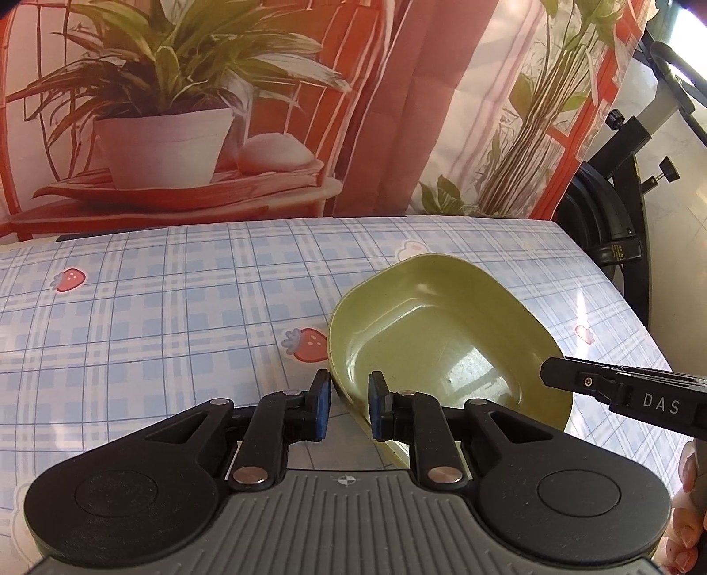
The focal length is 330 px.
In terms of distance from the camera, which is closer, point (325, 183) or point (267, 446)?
point (267, 446)

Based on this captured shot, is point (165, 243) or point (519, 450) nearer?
point (519, 450)

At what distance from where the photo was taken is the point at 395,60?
0.950 ft

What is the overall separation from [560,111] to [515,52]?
0.525 feet

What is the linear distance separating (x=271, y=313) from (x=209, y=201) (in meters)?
0.203

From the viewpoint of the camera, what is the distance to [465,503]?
50 millimetres

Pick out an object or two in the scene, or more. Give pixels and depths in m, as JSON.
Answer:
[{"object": "blue checked tablecloth", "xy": [154, 318], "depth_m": 0.182}, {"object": "green oval dish", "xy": [446, 335], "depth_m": 0.208}]

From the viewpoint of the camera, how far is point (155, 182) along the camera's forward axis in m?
0.290

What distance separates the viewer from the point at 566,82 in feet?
1.143

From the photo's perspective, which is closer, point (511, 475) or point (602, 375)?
point (511, 475)

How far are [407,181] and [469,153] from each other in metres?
0.107

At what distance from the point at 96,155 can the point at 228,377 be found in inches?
10.73

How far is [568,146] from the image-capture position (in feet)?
1.535

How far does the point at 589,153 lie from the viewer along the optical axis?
595 mm

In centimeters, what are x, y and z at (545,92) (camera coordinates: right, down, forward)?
(30.1, -31.3, 36.1)

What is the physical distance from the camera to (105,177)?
0.852ft

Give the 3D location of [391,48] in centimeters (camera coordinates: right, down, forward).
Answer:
(4.6, -26.5, 27.5)

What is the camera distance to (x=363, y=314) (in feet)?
0.628
